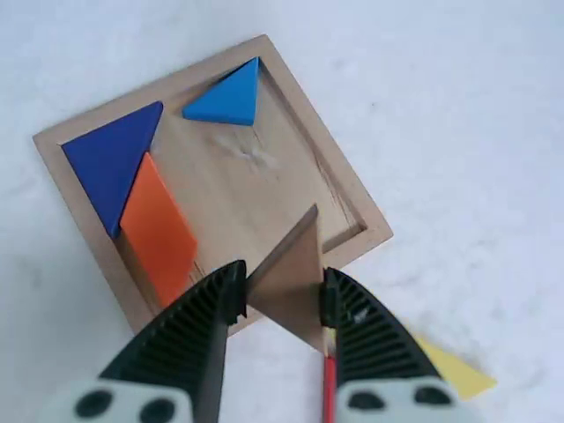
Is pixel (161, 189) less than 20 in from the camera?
Yes.
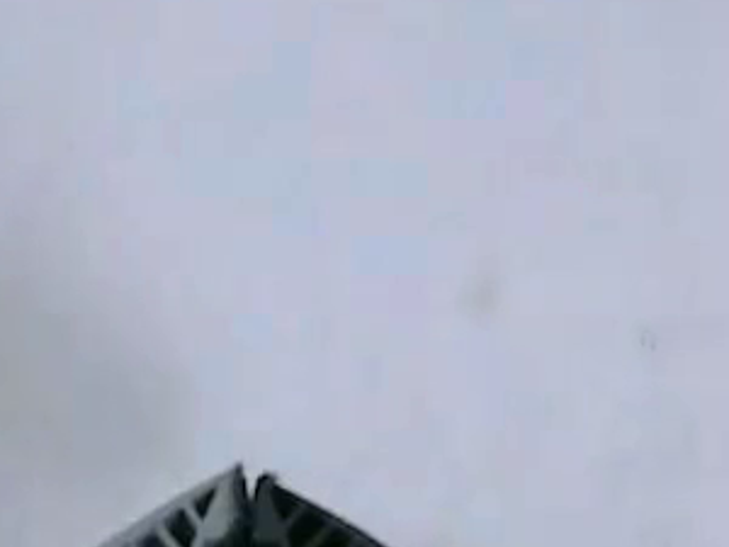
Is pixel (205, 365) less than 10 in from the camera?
Yes.
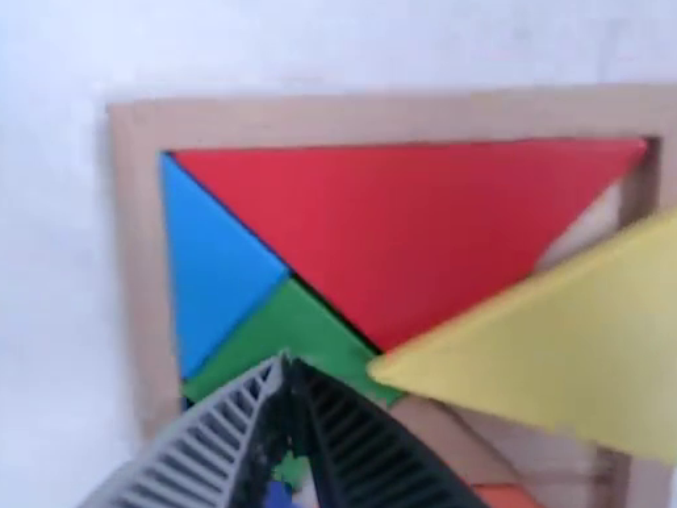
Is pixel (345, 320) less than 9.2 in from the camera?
Yes.
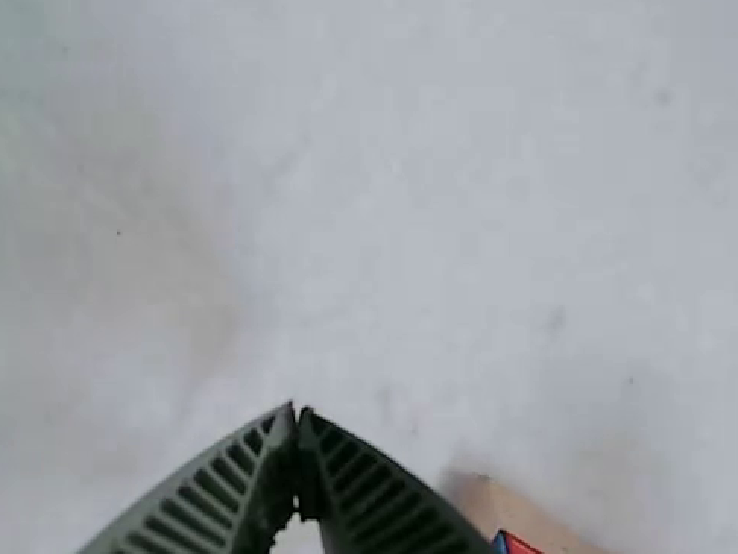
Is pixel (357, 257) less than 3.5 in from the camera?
No.
